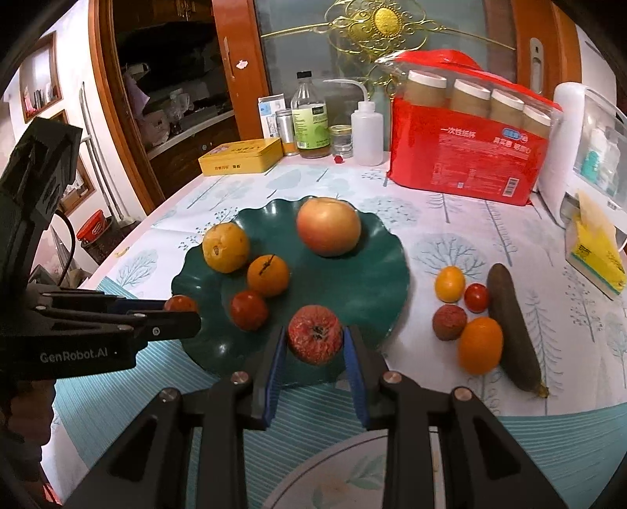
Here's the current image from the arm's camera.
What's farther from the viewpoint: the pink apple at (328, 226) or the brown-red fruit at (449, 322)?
That's the pink apple.
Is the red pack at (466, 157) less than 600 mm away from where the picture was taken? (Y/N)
Y.
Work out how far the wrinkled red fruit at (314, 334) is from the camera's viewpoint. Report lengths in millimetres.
Depth: 115 mm.
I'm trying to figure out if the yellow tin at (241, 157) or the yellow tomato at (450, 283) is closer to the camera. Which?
The yellow tomato.
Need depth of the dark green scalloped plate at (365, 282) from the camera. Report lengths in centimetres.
I'd say 23.2 cm.
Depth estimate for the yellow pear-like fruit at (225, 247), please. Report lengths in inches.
That's 9.2 in.
